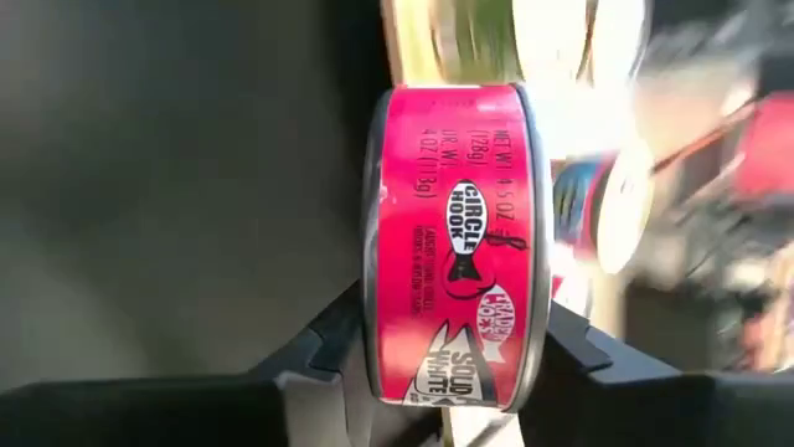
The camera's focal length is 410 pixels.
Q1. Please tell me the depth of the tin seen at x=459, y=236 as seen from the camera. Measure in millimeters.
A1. 71 mm

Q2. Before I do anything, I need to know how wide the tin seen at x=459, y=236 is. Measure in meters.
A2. 0.033 m

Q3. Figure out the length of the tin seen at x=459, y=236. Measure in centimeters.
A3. 6.4 cm

